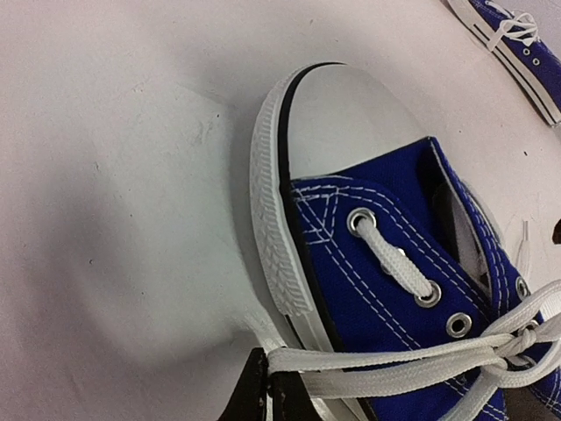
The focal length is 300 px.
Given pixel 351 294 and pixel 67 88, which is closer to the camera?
pixel 351 294

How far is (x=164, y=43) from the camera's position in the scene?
147mm

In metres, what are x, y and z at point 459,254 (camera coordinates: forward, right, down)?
(0.089, 0.065, 0.017)

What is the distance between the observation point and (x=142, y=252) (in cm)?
10.7

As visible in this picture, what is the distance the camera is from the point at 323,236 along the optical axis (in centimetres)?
9.3

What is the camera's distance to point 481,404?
0.230 ft

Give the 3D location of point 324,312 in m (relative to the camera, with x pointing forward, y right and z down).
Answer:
(0.089, 0.016, 0.034)

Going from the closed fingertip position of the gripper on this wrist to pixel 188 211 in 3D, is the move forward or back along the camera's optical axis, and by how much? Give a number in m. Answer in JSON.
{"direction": "forward", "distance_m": 0.024}

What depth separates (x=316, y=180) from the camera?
0.10 meters

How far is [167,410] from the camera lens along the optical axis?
8.8 cm

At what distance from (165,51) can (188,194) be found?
0.09 meters

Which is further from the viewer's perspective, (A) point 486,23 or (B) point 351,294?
(A) point 486,23

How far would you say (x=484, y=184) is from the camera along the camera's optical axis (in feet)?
0.58

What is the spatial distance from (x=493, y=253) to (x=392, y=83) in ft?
0.47

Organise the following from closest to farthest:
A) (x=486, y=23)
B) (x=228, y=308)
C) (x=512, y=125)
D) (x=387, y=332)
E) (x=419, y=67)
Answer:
(x=387, y=332) < (x=228, y=308) < (x=419, y=67) < (x=512, y=125) < (x=486, y=23)

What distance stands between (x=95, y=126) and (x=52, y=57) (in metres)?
0.07

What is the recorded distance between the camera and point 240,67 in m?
0.15

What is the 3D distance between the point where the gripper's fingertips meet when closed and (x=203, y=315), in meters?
0.03

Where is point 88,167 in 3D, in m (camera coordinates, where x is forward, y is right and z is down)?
(0.112, -0.080, -0.016)

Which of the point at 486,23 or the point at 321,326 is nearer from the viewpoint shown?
the point at 321,326

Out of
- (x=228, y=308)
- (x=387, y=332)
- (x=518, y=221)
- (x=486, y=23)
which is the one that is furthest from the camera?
(x=486, y=23)

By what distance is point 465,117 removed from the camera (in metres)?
0.20

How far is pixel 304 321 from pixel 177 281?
4.9 cm

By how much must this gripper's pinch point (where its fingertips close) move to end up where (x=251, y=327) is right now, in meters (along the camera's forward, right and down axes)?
(0.014, -0.009, -0.005)

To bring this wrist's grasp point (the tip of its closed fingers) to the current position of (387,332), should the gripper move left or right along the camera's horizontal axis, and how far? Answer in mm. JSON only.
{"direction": "right", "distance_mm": 37}

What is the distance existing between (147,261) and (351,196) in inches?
3.07

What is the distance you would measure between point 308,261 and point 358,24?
0.669 feet
